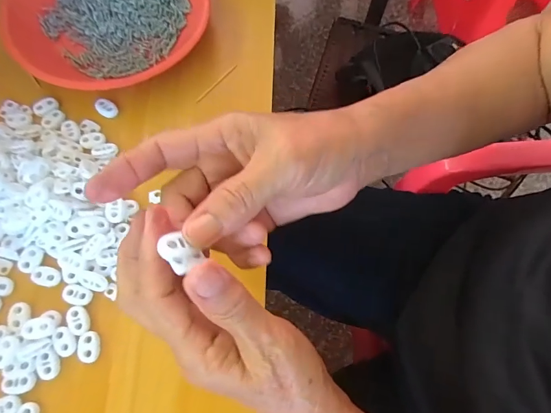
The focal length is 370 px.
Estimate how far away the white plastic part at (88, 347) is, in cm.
27.9
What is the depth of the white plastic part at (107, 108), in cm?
34.6
